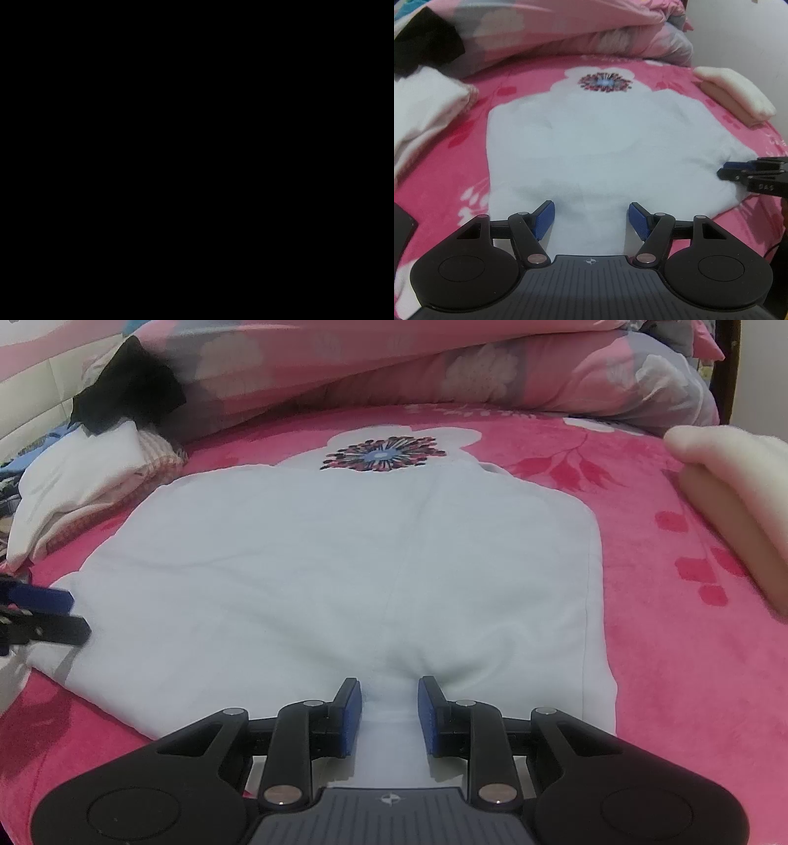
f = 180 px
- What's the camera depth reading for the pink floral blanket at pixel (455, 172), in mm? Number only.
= 193
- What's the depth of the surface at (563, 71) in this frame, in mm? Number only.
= 460
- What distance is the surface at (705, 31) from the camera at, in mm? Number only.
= 1230
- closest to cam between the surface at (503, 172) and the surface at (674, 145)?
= surface at (503, 172)
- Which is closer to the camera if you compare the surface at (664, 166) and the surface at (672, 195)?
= surface at (672, 195)
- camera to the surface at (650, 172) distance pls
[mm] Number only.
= 217
